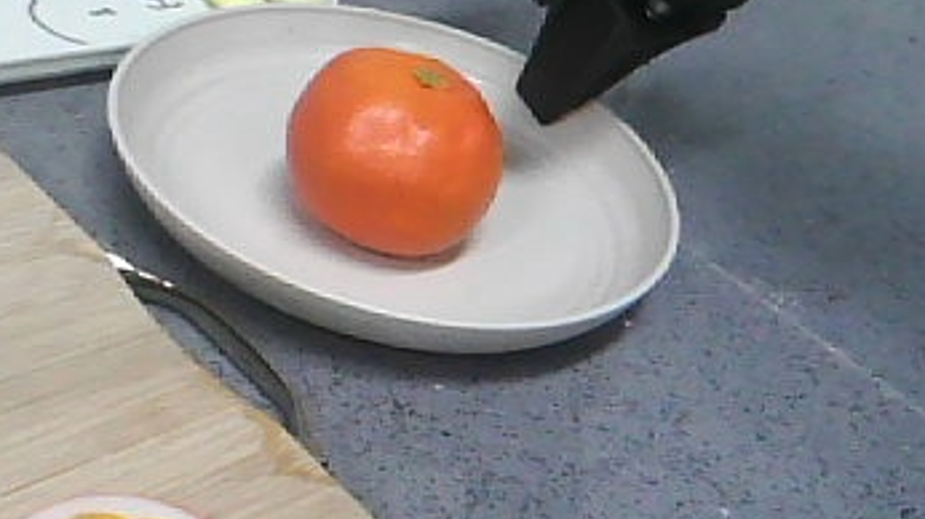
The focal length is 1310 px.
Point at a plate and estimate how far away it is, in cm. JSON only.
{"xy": [573, 247], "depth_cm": 46.9}
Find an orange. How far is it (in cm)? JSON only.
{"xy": [394, 143], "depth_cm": 40.3}
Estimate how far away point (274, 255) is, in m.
0.425
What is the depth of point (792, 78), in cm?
64.2
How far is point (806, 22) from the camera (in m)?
0.706
